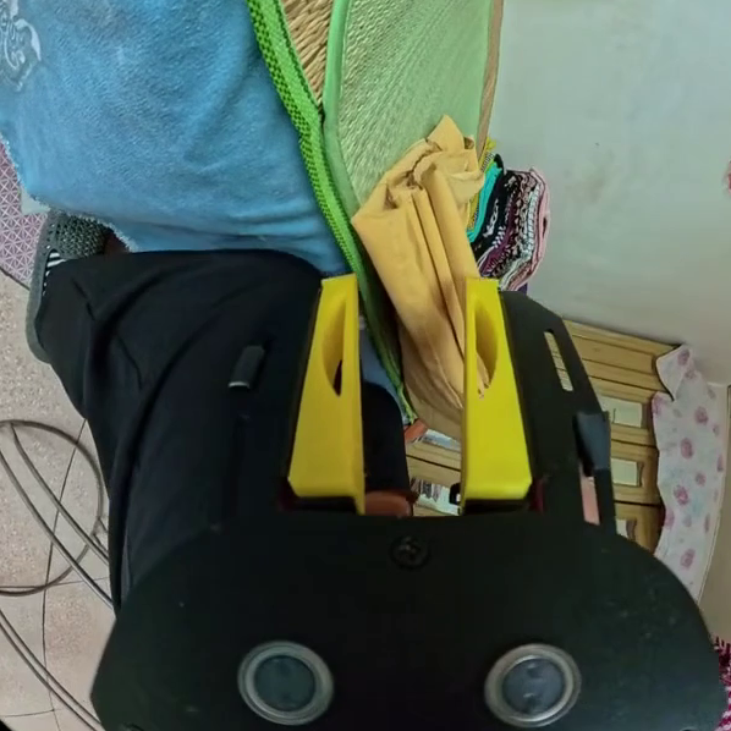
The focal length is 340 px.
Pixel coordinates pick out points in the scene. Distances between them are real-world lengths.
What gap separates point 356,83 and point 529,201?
1.404 m

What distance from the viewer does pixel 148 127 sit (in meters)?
0.143

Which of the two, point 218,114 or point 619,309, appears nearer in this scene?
point 218,114

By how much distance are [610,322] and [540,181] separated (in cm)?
186.5

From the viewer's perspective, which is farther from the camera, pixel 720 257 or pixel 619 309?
pixel 619 309

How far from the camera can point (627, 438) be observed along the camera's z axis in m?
2.292

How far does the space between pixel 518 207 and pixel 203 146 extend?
147.3 centimetres

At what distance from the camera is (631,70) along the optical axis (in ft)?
2.340

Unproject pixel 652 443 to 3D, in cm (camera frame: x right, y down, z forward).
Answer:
(231.9, 78.5, 222.3)

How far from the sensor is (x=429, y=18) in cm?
26.7

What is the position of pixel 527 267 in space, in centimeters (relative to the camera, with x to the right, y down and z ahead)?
(68.3, -39.9, 129.7)

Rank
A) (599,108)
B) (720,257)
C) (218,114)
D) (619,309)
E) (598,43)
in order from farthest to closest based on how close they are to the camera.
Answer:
(619,309), (720,257), (599,108), (598,43), (218,114)

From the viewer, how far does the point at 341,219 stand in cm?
23.8

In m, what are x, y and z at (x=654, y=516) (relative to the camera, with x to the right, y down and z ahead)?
(2.215, 1.371, 2.038)

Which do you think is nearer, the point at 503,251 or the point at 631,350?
the point at 503,251

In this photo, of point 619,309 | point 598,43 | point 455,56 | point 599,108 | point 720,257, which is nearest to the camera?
point 455,56

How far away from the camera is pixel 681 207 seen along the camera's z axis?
1177mm

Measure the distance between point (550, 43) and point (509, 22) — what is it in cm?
18.7

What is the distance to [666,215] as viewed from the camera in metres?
1.283

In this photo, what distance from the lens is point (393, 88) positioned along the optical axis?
0.806 feet

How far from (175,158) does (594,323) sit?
322.4cm

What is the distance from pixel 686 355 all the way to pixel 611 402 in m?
0.955

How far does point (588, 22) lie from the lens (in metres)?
0.627
